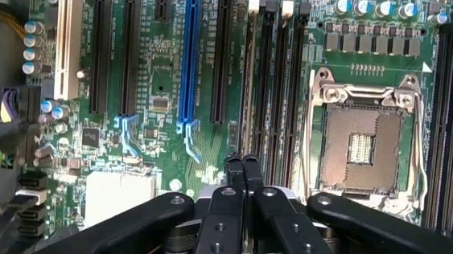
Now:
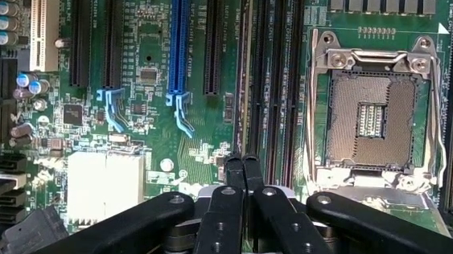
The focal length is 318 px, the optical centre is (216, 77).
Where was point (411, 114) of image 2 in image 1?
[397, 144]
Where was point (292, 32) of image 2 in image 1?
[291, 68]
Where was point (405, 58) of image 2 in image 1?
[393, 93]
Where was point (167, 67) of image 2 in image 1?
[178, 96]
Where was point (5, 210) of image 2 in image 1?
[27, 223]
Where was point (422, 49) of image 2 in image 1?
[408, 85]
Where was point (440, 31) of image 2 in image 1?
[424, 70]
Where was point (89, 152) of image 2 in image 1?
[105, 171]
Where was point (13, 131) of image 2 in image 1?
[37, 152]
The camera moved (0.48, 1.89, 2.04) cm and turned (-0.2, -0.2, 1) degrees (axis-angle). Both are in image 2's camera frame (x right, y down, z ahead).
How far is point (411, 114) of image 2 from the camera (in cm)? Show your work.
Same point in image 1: (397, 144)
Lens distortion: small
Without the rotation = (397, 144) rotated by (0.2, 0.2, -1) degrees = (399, 140)
Parallax in y = 140 − 114 = 26 px
Pixels from centre = 140 − 77 = 63 px
Depth = (focal length × move down − pixels from centre × move ahead) ÷ parallax = (318 × 1.89 − 63 × 2.04) ÷ 26 = (601.02 − 128.52) ÷ 26 = 472.5 ÷ 26 = 18.2 cm
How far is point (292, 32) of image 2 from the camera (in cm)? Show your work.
Same point in image 1: (291, 68)
Lens distortion: small
Without the rotation = (291, 68) rotated by (0.2, 0.2, -1) degrees = (292, 66)
Parallax in y = 66 − 32 = 34 px
Pixels from centre = 66 − 77 = -11 px
Depth = (focal length × move down − pixels from centre × move ahead) ÷ parallax = (318 × 1.89 − (-11) × 2.04) ÷ 34 = (601.02 − (-22.44)) ÷ 34 = 623.46 ÷ 34 = 18.3 cm
